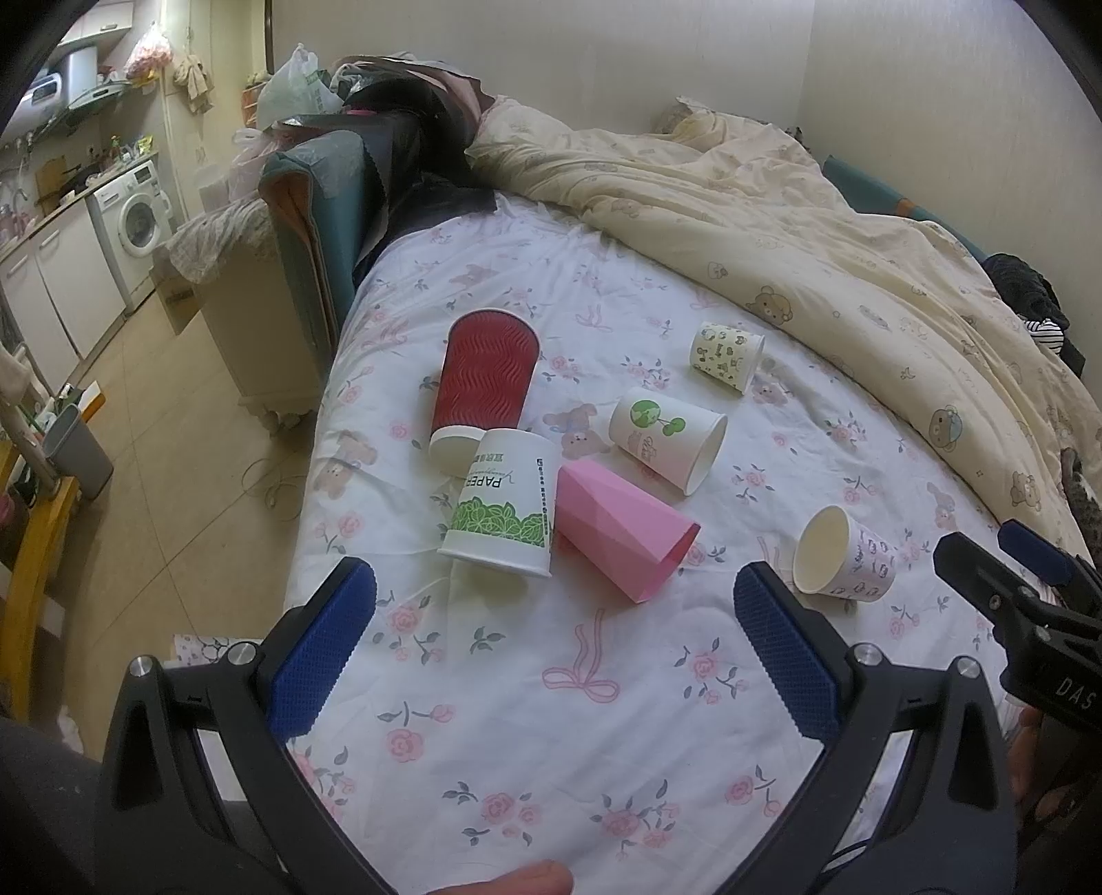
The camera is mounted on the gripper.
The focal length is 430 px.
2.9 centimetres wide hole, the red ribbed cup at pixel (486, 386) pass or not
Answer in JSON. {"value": false}
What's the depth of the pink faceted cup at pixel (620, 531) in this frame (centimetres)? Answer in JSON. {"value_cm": 24.8}
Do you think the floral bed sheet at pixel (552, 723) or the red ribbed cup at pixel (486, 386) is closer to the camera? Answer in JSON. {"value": "floral bed sheet"}
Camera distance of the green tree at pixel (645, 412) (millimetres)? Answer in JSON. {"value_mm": 323}
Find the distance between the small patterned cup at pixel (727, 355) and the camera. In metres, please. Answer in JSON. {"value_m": 0.409}
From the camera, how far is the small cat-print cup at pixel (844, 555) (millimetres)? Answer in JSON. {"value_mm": 237}
